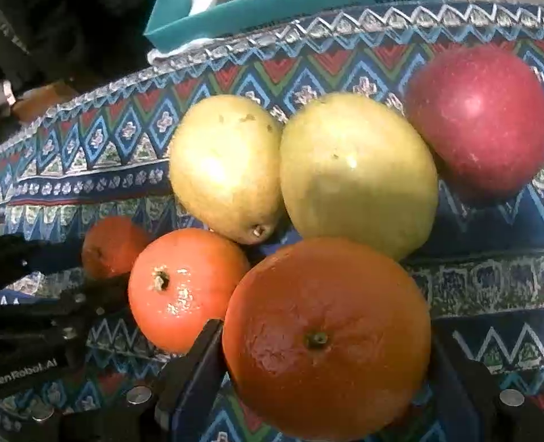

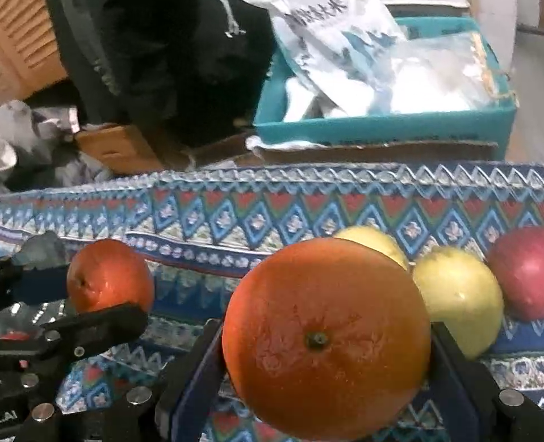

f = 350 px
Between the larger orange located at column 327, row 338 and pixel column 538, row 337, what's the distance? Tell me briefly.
Approximately 0.230 metres.
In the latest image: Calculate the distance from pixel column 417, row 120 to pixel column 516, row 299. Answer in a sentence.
The distance is about 0.271 metres.
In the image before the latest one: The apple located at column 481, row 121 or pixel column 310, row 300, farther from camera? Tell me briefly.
The apple located at column 481, row 121.
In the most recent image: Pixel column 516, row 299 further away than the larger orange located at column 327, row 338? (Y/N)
Y
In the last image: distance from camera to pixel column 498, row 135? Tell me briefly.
Estimated at 0.374 metres.
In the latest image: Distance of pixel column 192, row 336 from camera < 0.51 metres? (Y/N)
Y
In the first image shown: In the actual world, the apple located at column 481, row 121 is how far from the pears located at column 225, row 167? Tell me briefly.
0.108 metres or so.
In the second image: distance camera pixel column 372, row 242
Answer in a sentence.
I'd estimate 0.236 metres.
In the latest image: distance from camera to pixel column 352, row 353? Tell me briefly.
Around 0.081 metres.
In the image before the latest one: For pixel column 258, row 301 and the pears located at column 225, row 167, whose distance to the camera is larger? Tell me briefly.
Farther: the pears located at column 225, row 167
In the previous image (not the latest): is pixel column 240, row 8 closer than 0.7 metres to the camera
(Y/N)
Y
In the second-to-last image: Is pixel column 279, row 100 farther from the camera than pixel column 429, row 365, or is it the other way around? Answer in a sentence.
The more distant is pixel column 279, row 100.
